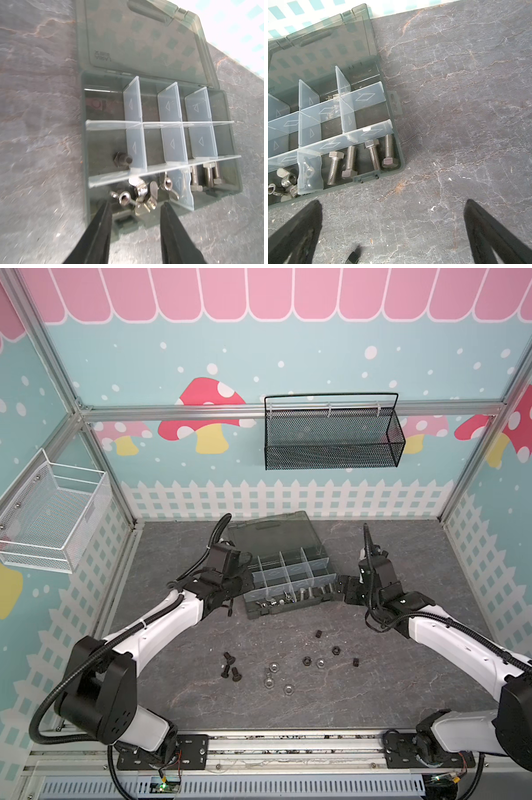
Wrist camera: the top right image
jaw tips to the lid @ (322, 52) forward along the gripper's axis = 34.8 cm
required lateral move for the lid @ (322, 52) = left
